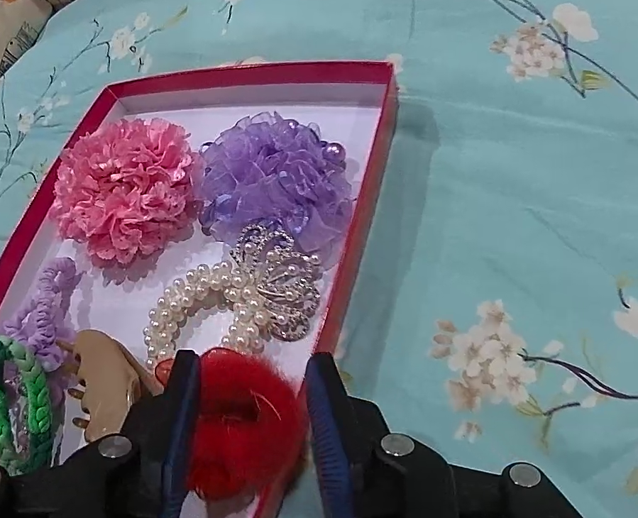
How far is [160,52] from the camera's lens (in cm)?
30.2

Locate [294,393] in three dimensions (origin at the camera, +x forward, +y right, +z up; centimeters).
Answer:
(13.5, -0.7, -4.3)

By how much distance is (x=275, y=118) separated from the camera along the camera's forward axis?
216 millimetres

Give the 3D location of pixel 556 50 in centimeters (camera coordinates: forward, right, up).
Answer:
(21.2, 14.7, 12.0)

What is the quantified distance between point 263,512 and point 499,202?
164 mm

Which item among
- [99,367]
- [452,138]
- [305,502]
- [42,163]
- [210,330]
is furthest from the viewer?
[42,163]

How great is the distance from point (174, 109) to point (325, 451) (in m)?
0.261

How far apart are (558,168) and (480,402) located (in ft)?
0.393

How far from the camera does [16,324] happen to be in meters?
0.200

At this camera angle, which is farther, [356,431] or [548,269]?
[548,269]

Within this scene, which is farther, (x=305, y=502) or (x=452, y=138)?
(x=452, y=138)

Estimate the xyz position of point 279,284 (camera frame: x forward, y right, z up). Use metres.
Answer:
(0.184, -0.016, -0.011)

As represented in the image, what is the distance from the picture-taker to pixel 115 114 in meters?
0.290

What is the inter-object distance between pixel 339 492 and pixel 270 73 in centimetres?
22.5

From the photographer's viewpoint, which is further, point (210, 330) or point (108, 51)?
point (108, 51)

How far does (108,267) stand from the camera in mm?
232

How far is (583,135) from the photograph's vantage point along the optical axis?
19.4 centimetres

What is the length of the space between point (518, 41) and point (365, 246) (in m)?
0.162

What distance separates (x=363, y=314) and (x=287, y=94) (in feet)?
0.466

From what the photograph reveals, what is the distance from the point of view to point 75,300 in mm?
226

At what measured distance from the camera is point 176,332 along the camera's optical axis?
0.195m

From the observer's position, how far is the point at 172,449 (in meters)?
0.080

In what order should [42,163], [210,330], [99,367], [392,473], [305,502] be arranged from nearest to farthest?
[392,473] < [305,502] < [99,367] < [210,330] < [42,163]
